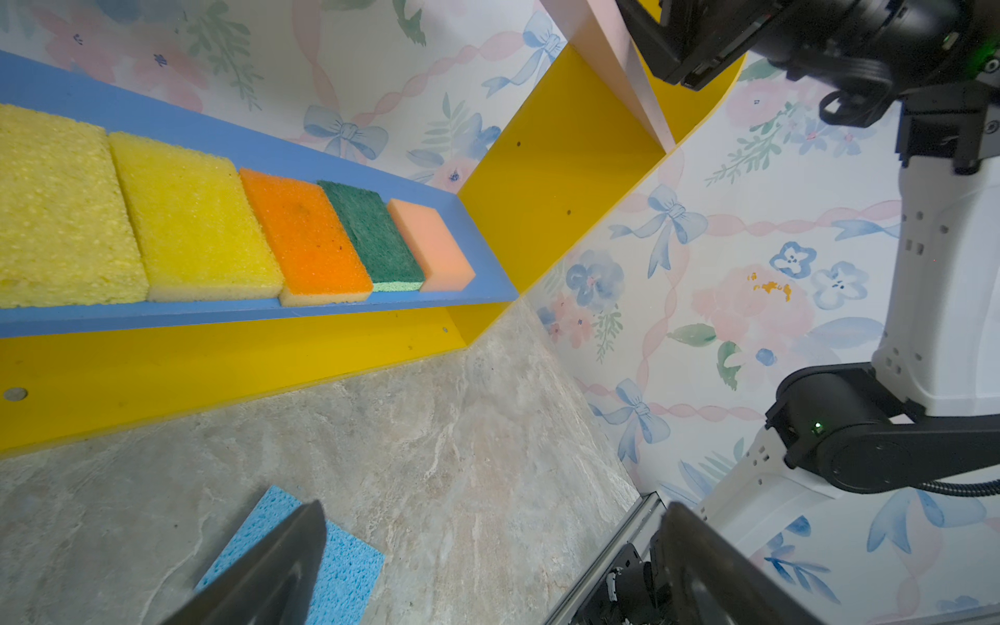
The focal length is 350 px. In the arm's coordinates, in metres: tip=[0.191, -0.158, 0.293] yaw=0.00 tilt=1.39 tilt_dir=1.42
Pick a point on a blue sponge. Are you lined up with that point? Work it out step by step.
Blue sponge: at (352, 563)
Going straight down, the gripper lands: below the picture
Offset right in the picture ≈ 0.067 m
Offset up in the picture ≈ 0.069 m
Picture right, in the arm's axes = (cos(yaw), sin(yaw)) = (cos(0.00), sin(0.00)) = (1.000, 0.000)
Picture up, in the arm's axes = (-sin(yaw), cos(yaw)) = (0.000, 1.000)
Move = offset right × picture right + offset up × picture up = 0.067 × (1.000, 0.000) + 0.069 × (0.000, 1.000) = (0.067, 0.069) m
Goal = tip + move = (0.191, -0.158) + (0.067, 0.069) = (0.258, -0.089) m
Distance to move = √(0.067² + 0.069²) = 0.096 m
Lined up (within 0.02 m)? 0.096 ≥ 0.02, so no
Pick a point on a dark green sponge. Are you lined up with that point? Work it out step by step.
Dark green sponge: at (394, 270)
Going straight down, the gripper lands: below the picture
Offset right in the picture ≈ -0.017 m
Offset up in the picture ≈ 0.245 m
Picture right, in the arm's axes = (cos(yaw), sin(yaw)) = (cos(0.00), sin(0.00)) = (1.000, 0.000)
Picture up, in the arm's axes = (-sin(yaw), cos(yaw)) = (0.000, 1.000)
Move = offset right × picture right + offset up × picture up = -0.017 × (1.000, 0.000) + 0.245 × (0.000, 1.000) = (-0.017, 0.245) m
Goal = tip + move = (0.191, -0.158) + (-0.017, 0.245) = (0.174, 0.087) m
Distance to move = √((-0.017)² + 0.245²) = 0.246 m
Lined up (within 0.02 m)? 0.246 ≥ 0.02, so no
